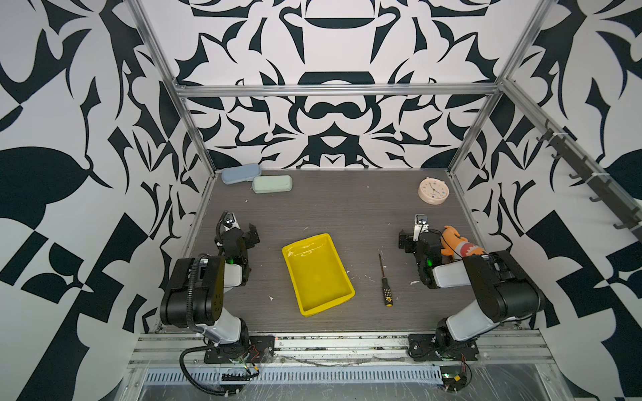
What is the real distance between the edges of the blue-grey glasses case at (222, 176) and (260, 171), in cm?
17.8
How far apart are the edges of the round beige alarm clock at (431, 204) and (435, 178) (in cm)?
13.2
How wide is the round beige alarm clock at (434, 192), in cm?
13.6
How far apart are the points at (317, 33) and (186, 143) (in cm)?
68.1
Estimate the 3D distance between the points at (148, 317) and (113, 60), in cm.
77.9
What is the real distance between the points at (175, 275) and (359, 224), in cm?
70.7
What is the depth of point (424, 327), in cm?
79.4
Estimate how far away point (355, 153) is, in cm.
122.2
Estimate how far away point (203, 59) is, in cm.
87.6
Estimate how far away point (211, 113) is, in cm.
104.0
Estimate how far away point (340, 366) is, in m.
0.728
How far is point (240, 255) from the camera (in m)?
0.741
